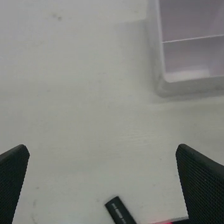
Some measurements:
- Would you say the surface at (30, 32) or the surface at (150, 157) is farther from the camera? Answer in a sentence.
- Looking at the surface at (30, 32) and the surface at (150, 157), the one further back is the surface at (30, 32).
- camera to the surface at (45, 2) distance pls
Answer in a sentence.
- The photo places the surface at (45, 2) at a depth of 449 mm.
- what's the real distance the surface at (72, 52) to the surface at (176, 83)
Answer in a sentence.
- The straight-line distance between the surface at (72, 52) and the surface at (176, 83) is 187 mm.
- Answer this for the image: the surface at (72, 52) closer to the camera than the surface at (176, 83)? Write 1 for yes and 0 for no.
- 0
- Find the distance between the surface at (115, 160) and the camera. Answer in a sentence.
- The surface at (115, 160) lies at roughly 374 mm from the camera.
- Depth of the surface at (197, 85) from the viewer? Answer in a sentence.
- Measured from the camera, the surface at (197, 85) is 357 mm away.
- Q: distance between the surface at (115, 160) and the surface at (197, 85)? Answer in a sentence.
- The real-world distance between the surface at (115, 160) and the surface at (197, 85) is approximately 163 mm.
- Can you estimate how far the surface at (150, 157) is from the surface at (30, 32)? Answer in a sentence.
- Measured point to point, the surface at (30, 32) and the surface at (150, 157) are 297 mm apart.
